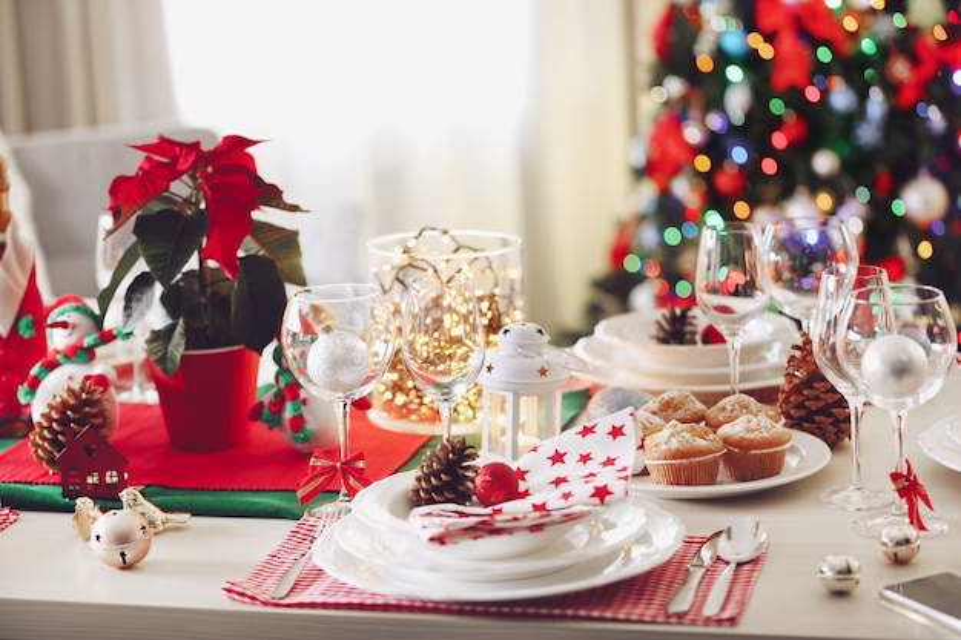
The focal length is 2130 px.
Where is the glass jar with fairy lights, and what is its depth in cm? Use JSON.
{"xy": [444, 264], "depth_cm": 215.4}
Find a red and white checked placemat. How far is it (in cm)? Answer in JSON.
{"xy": [567, 605], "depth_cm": 162.0}
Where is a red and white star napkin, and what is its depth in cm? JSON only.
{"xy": [547, 484], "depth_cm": 174.4}
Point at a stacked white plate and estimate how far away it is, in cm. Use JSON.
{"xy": [492, 557], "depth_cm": 163.7}
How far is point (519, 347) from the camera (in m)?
1.945
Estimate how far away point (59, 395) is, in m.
2.050
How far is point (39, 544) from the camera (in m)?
1.822
